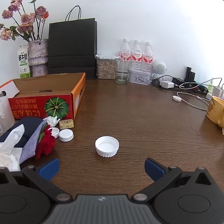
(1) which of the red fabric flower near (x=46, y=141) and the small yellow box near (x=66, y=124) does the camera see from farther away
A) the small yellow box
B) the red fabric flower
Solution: A) the small yellow box
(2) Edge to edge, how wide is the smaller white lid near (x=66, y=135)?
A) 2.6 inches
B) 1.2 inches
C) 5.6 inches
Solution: B) 1.2 inches
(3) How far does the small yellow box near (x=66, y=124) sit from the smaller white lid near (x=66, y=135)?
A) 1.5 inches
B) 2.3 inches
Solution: A) 1.5 inches
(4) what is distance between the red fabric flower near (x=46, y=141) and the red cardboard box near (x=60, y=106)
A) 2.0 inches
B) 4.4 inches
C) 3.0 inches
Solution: B) 4.4 inches
